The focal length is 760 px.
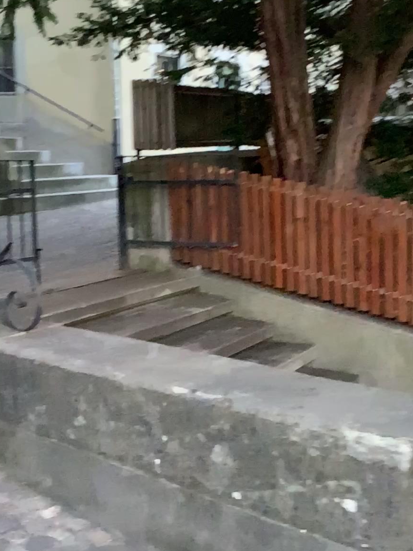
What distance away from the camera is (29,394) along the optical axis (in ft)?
10.1

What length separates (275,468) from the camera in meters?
2.33

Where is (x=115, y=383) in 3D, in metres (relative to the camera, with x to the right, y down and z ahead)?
(-0.33, 0.39, 2.72)

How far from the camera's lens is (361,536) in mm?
2160

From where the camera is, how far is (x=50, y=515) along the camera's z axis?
2893 mm

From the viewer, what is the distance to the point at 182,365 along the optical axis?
2776mm

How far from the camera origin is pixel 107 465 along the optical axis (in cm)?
281

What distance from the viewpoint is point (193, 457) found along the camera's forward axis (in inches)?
99.8

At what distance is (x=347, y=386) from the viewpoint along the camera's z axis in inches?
97.8

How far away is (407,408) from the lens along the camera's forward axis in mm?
2265
